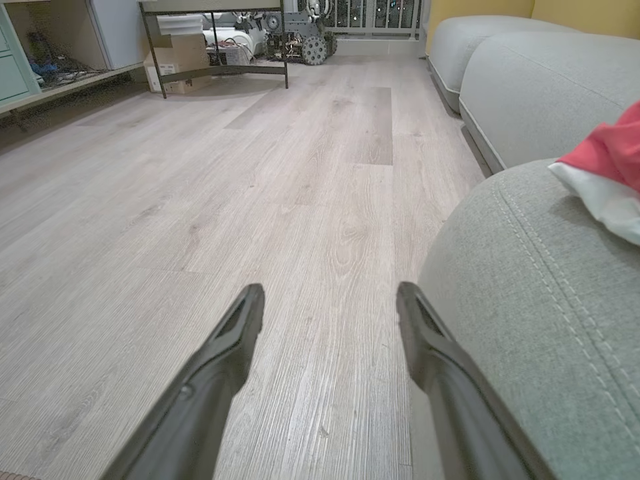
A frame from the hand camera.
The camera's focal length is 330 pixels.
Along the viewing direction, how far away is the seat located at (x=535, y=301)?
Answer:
17.6 centimetres
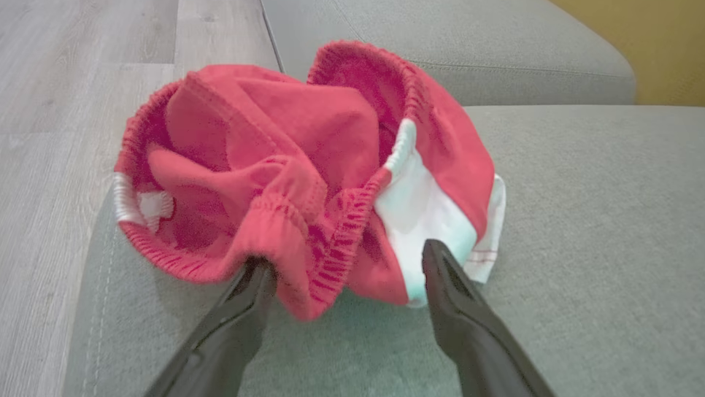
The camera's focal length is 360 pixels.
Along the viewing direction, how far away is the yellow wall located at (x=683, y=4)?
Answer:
59.0 centimetres
